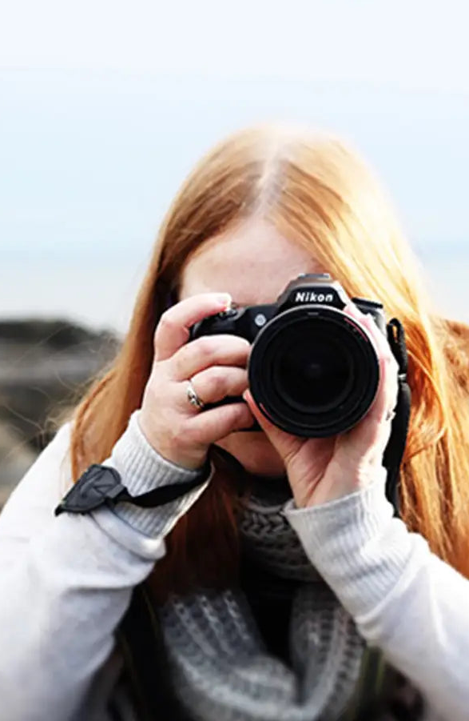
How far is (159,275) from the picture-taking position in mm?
1686

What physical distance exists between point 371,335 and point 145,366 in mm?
343

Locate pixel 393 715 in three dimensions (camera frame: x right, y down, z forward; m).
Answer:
(0.18, 0.40, 1.62)

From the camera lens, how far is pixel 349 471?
1475 mm

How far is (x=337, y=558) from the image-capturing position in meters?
1.46

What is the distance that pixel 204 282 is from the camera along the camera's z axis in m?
1.61

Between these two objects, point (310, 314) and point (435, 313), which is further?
point (435, 313)

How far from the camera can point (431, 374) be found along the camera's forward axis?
165 centimetres

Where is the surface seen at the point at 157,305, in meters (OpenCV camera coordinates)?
(-0.09, -0.07, 1.70)

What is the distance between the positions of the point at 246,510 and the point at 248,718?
23 cm

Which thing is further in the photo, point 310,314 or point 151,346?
point 151,346

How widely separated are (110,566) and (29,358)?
0.93 meters

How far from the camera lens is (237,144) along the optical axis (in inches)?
67.5

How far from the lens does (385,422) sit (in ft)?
4.90

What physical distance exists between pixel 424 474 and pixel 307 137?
428mm

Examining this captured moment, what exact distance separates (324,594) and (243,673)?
13 cm

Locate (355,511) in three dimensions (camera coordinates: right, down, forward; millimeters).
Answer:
(124, 154, 1463)

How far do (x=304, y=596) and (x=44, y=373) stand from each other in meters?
6.95

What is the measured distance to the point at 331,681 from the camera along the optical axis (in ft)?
5.23

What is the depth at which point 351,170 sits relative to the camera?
1675 millimetres
